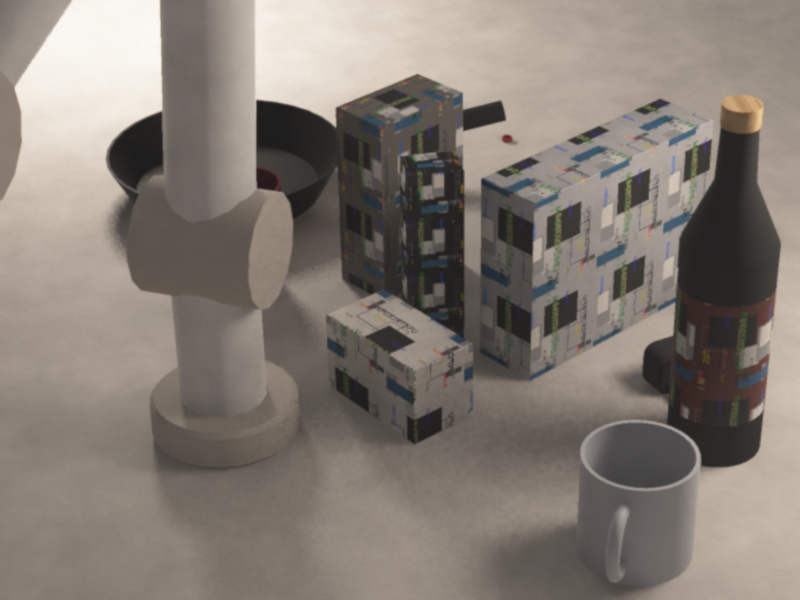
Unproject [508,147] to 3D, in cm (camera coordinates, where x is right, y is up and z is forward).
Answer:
(11.5, 16.2, 196.4)

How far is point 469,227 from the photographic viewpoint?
1.817 meters

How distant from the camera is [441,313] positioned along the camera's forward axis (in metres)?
1.585

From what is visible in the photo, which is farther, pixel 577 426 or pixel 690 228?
pixel 577 426

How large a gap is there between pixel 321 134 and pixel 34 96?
0.376m

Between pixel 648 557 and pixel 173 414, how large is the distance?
40.3 cm

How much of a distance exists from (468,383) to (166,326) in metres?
0.309

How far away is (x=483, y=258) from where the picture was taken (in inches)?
61.83

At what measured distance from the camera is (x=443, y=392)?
1505 mm

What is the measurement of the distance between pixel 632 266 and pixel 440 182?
0.210 metres

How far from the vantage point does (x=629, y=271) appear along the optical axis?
5.319 ft

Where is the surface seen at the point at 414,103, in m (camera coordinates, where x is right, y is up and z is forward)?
(0.013, 0.175, 1.646)

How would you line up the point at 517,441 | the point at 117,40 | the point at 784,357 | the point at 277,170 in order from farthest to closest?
1. the point at 117,40
2. the point at 277,170
3. the point at 784,357
4. the point at 517,441

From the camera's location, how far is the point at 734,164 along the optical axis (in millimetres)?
1361

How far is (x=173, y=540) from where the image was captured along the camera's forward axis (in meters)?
1.408

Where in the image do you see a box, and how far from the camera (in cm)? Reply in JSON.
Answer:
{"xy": [400, 365], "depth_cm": 148.3}

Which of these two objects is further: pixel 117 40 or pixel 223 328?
pixel 117 40

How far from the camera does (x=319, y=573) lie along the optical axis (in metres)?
1.372
